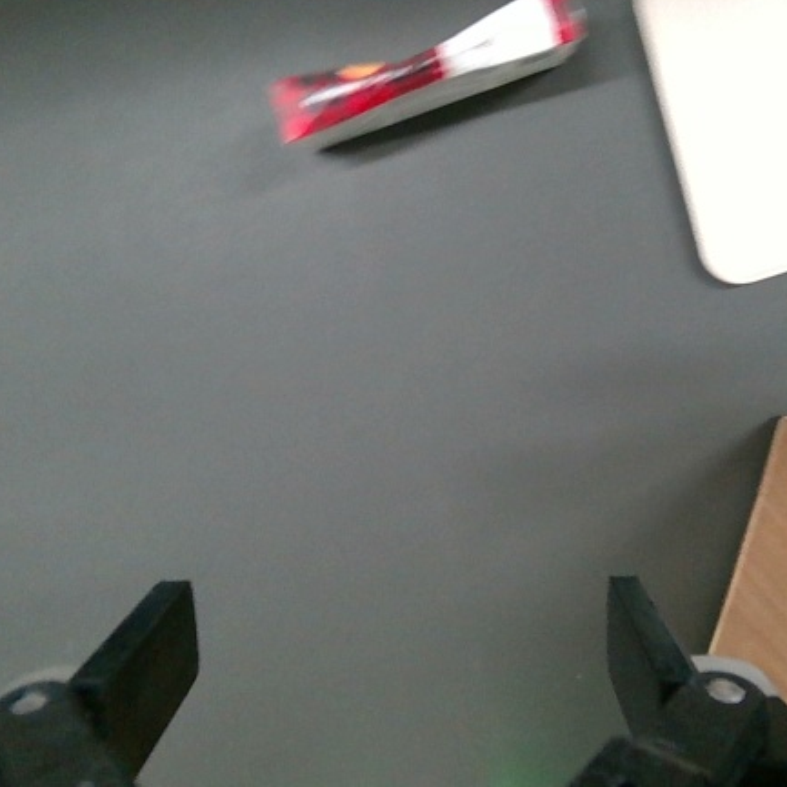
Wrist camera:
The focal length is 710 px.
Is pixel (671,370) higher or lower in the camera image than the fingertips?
Higher.
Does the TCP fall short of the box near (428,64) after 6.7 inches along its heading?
Yes.
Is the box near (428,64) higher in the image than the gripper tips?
Yes.
